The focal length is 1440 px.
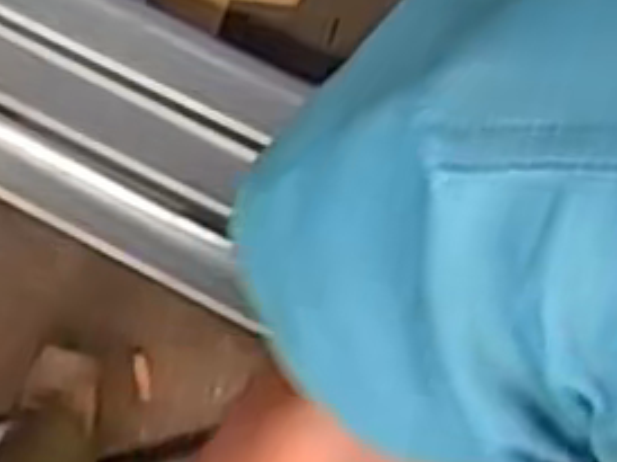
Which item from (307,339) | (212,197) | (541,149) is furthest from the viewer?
(212,197)

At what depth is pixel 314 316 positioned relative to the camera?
1.322ft

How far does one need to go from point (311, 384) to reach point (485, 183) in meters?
0.17

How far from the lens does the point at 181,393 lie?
3.392ft

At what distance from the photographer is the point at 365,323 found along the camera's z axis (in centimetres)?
39.2

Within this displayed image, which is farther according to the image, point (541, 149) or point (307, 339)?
point (307, 339)

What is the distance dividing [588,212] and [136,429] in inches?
31.64

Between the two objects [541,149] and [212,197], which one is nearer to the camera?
[541,149]

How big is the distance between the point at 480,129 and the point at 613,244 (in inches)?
1.26

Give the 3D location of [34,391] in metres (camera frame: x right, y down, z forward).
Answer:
(-0.191, 0.112, 0.995)

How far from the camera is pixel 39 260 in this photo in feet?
3.37

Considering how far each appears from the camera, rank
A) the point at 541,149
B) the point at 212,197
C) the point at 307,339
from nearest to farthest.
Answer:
the point at 541,149
the point at 307,339
the point at 212,197

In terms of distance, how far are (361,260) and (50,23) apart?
676 millimetres

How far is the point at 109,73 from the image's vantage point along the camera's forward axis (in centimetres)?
99.9

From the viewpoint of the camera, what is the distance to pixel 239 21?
1.07m

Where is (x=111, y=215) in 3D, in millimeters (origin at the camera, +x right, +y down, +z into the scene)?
(-142, -11, 1027)

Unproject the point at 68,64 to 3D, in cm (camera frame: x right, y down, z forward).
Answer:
(-16.8, -11.7, 100.0)

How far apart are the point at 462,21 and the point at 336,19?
85.3cm

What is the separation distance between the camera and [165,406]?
1034 millimetres

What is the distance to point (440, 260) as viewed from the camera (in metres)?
0.30

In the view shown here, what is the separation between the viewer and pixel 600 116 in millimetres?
249

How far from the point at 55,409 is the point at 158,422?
0.270ft
